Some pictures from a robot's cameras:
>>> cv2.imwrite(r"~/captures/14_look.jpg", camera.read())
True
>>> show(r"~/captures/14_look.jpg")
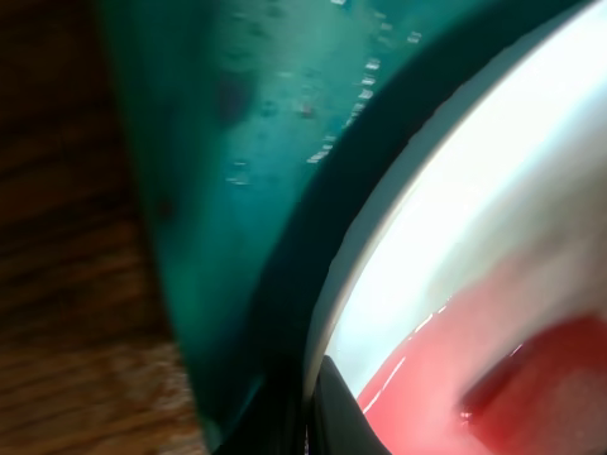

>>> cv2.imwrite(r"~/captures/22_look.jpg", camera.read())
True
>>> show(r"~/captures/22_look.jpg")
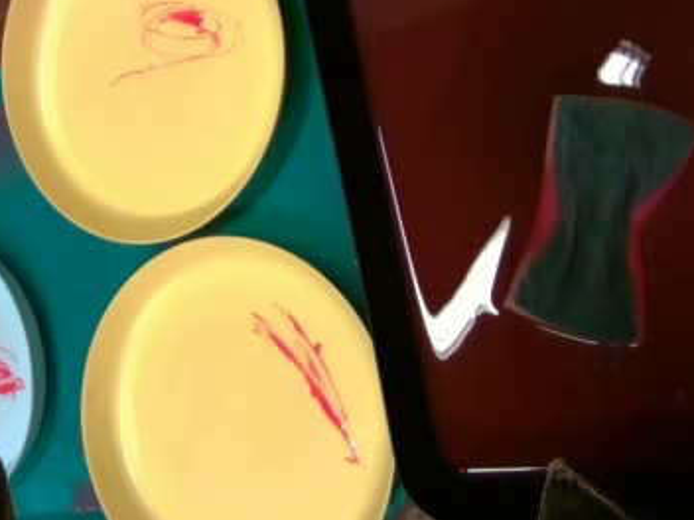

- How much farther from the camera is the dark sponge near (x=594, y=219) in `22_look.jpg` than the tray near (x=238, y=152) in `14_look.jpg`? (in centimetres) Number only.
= 16.7
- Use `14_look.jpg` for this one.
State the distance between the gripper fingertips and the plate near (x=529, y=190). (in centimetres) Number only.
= 7.0
